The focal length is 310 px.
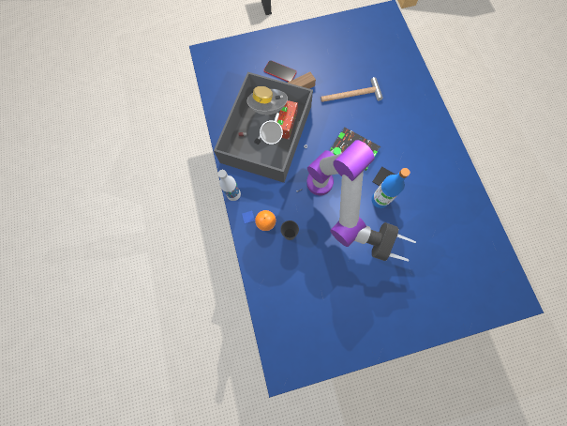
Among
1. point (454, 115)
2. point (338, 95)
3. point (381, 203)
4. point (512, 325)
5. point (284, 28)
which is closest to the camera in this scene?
point (381, 203)

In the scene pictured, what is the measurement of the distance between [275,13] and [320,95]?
4.422ft

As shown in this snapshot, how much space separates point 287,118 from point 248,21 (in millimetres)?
1481

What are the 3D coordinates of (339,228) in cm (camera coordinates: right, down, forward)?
(19.2, 5.3, 105.2)

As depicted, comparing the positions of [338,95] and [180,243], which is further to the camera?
[180,243]

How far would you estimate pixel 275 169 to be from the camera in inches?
48.45

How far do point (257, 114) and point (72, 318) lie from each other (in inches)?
61.55

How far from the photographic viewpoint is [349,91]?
4.690 ft

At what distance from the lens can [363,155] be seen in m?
0.913

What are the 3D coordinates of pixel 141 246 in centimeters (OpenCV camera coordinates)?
(-86.3, 20.3, 190.6)

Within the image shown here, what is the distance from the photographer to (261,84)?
1.396 metres

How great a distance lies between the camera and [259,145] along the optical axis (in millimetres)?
1389

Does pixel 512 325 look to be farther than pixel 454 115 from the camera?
No

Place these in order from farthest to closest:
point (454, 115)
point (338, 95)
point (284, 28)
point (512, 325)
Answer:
point (454, 115) → point (512, 325) → point (284, 28) → point (338, 95)

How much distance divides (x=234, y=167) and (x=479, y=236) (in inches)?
42.10

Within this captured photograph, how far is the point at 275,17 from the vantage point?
7.709 ft

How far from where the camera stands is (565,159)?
199.0 cm

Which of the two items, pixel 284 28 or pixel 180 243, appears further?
pixel 180 243

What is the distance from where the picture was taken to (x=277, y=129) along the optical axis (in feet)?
4.336

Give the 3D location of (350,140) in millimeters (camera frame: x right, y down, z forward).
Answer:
(299, -322, 1365)

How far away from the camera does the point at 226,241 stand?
1901 millimetres

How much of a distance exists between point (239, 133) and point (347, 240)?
70.4 cm

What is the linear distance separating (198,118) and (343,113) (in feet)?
3.709
